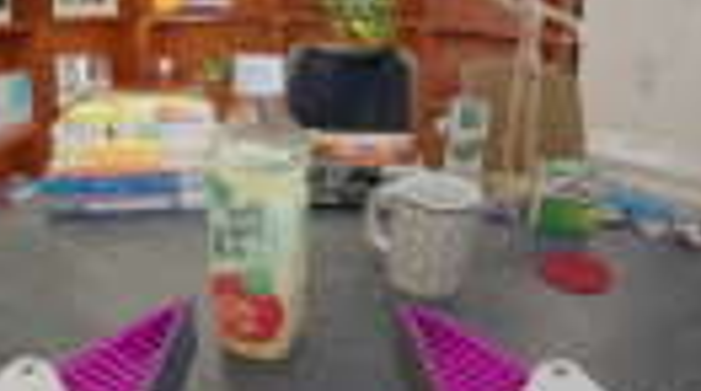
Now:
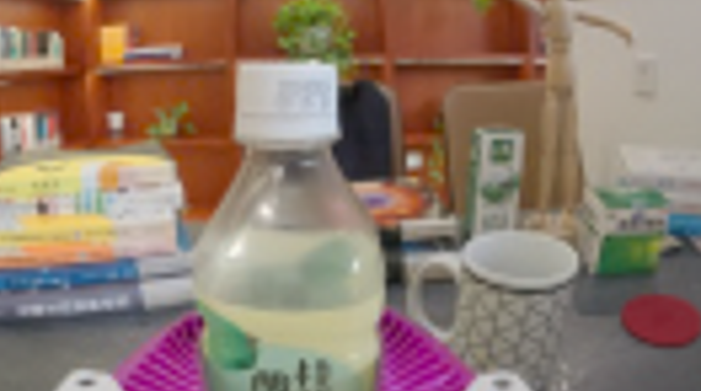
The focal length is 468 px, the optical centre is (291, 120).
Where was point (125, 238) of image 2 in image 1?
[172, 158]
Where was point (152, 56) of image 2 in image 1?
[203, 8]
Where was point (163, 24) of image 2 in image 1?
out of view
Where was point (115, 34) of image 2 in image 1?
out of view
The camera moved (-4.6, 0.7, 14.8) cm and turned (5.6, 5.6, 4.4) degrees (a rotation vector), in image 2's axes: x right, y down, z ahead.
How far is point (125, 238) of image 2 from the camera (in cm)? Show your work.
Match in image 1: (172, 158)
Lens distortion: too large to triangulate
Estimated depth ≈ 40.4 cm
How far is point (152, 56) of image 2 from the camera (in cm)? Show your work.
Match in image 1: (203, 8)
Lens distortion: small
Corrected for the turn = (203, 8) rotated by (-5.6, -5.6, -4.4) degrees = (150, 62)
Parallax in y = 62 − 56 = 6 px, too small to triangulate
Estimated depth ≈ 252.0 cm
